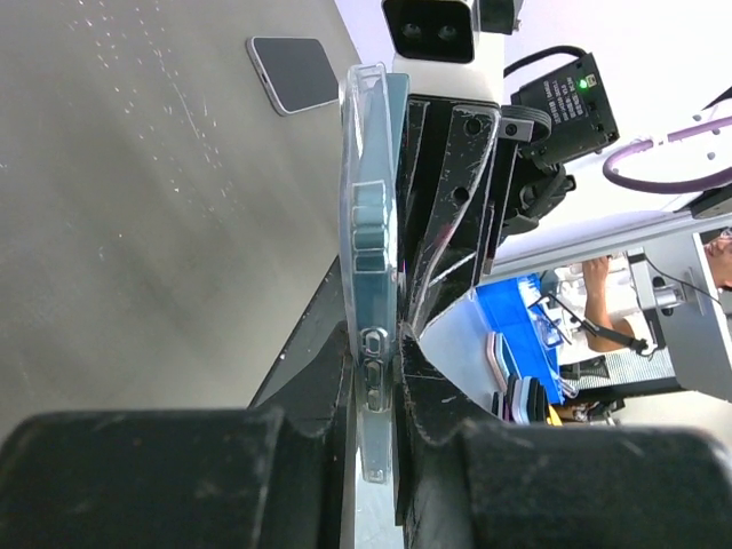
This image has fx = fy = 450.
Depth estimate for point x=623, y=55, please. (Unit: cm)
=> 59 cm
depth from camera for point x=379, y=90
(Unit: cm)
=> 12 cm
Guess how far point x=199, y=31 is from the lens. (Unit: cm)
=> 34 cm
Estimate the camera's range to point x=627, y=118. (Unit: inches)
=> 25 in
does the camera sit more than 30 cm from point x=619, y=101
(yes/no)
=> yes
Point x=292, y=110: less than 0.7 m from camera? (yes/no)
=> yes
